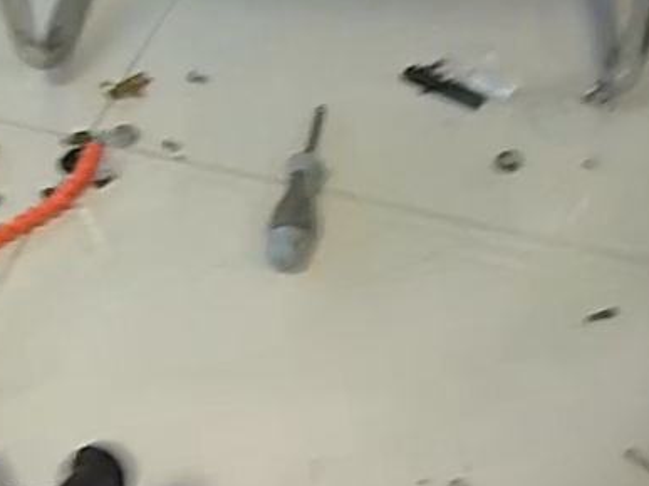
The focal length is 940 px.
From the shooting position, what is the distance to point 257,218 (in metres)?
0.78

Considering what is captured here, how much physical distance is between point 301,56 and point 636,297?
38.9 cm

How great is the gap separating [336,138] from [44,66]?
0.920 feet

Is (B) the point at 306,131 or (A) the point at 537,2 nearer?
(B) the point at 306,131

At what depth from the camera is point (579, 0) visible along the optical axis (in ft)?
3.10

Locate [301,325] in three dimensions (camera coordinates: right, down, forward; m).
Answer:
(-0.018, 0.064, 0.717)

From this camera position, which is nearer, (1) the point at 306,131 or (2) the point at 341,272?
(2) the point at 341,272

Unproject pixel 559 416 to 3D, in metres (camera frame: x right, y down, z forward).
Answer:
(0.167, 0.124, 0.670)

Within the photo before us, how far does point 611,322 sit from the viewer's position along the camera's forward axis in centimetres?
71.5

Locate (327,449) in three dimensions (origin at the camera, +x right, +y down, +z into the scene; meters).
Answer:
(0.002, 0.147, 0.661)

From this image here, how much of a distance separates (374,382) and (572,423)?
143mm

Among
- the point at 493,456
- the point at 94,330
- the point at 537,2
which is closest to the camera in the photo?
the point at 493,456

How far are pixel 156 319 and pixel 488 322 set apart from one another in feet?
0.83

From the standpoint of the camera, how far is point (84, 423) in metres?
0.66

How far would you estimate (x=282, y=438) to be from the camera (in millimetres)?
668

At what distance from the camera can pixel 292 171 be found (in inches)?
31.38

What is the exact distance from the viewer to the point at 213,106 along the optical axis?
870 millimetres

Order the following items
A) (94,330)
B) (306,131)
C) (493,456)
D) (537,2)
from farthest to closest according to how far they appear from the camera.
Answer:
(537,2), (306,131), (94,330), (493,456)

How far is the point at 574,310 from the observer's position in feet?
2.36

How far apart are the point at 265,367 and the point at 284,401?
31mm

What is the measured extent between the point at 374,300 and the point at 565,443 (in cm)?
17.5

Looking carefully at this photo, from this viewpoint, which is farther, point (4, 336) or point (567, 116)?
point (567, 116)

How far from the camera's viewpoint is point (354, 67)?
2.952 feet
